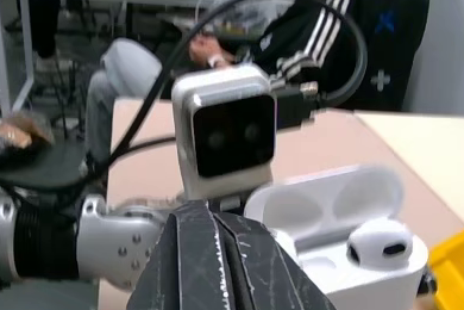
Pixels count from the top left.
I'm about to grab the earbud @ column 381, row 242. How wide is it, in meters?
Roughly 0.019 meters.
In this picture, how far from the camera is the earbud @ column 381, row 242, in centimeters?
Roughly 14.5 centimeters.
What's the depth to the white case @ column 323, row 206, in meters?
Roughly 0.156 meters.
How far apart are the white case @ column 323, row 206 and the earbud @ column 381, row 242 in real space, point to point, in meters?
Roughly 0.021 meters.
